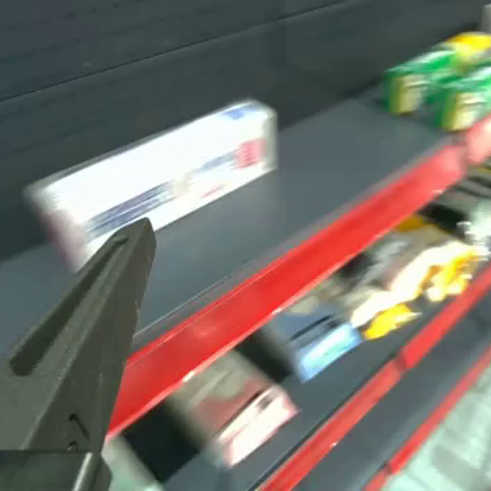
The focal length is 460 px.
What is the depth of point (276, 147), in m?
0.484
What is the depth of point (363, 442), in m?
1.075
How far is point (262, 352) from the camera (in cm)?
79.1
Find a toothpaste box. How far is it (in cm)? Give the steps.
Pixel: (152, 180)
Opposite edges: (49, 228), (273, 120)
Apparent size = √((273 − 49)² + (228 − 120)²) = 249 px
True size ≈ 20.5 cm
Depth = focal length × true size / apparent size = 460 × 20.5 / 249 = 37.9 cm
